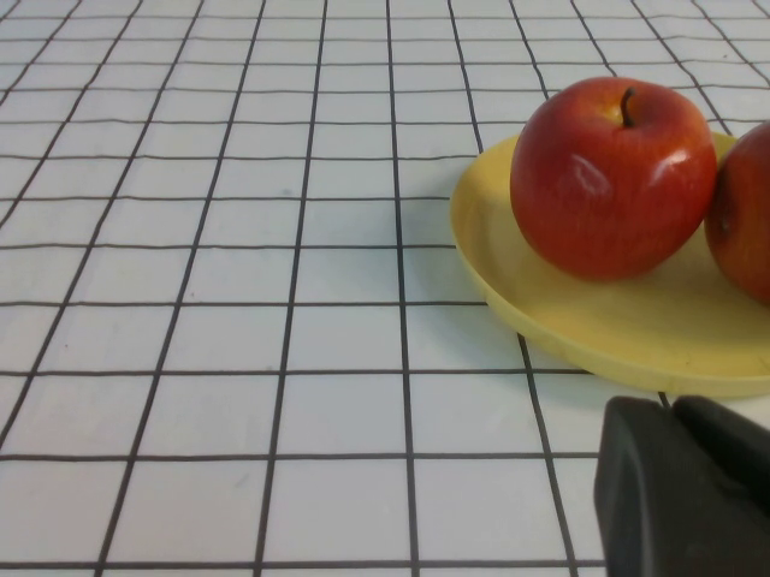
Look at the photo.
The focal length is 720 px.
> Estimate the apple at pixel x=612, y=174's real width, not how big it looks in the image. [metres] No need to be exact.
~0.08 m
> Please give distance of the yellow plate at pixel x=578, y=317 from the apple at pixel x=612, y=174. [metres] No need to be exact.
~0.06 m
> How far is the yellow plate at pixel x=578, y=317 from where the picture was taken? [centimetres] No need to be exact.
~30 cm
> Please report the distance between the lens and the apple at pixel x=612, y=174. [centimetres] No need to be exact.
~27 cm
